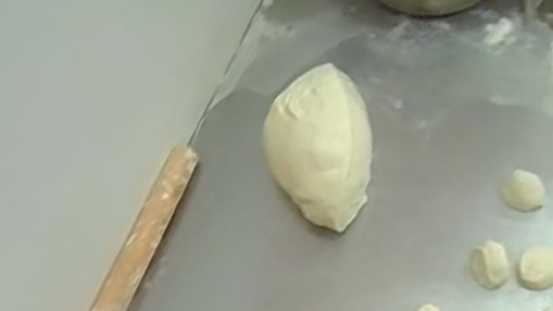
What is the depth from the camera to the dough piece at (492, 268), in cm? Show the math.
Edges: (490, 240), (490, 289)
Physical size across the view ≈ 3.8 cm
Size in the image = 289 - 240 = 49 px
Focal length ≈ 710 px
Depth = focal length · physical size / size in the image = 710 · 3.8 / 49 = 55.1 cm
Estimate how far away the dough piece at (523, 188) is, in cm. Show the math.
Edges: (501, 190), (545, 191)
Physical size across the view ≈ 3.6 cm
Size in the image = √((545 - 501)² + (191 - 190)²) = 44 px
Depth = focal length · physical size / size in the image = 710 · 3.6 / 44 = 58.1 cm
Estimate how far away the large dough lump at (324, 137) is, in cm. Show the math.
Edges: (329, 62), (330, 230)
Physical size across the view ≈ 14.4 cm
Size in the image = √((330 - 329)² + (230 - 62)²) = 168 px
Depth = focal length · physical size / size in the image = 710 · 14.4 / 168 = 60.9 cm
